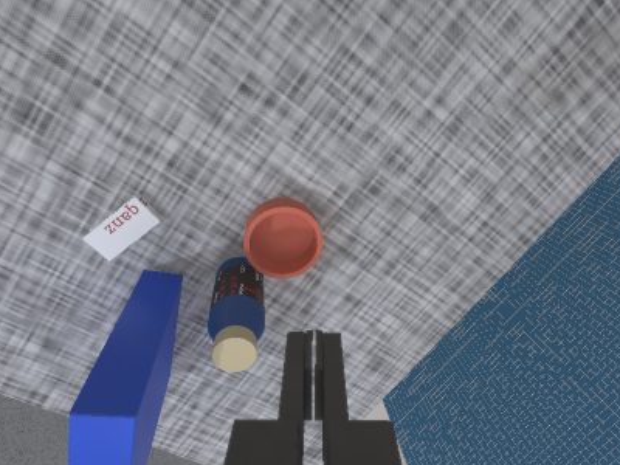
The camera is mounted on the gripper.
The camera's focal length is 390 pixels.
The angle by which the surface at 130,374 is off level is 90°.
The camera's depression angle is 65°.
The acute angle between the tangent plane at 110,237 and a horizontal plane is 0°.
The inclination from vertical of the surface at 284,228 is 90°.
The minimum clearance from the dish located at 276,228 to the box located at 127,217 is 69 mm.
